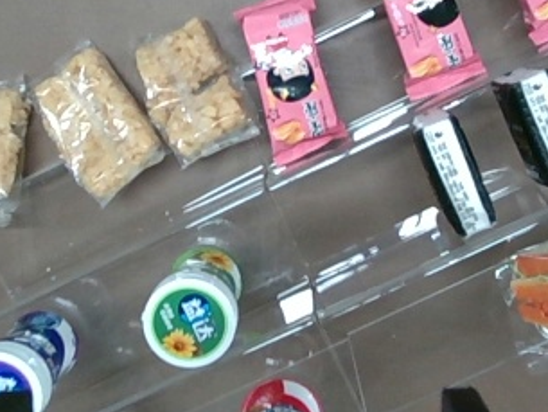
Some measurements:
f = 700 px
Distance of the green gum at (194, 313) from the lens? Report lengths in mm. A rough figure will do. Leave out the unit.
417
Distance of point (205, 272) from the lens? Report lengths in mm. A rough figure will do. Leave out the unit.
431
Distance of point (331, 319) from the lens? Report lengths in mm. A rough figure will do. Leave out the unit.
586
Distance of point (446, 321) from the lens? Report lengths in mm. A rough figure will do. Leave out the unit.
584
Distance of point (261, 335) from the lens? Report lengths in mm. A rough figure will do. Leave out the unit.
592
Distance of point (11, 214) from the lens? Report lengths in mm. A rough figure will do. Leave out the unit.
540
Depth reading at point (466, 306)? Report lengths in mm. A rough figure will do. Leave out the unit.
581
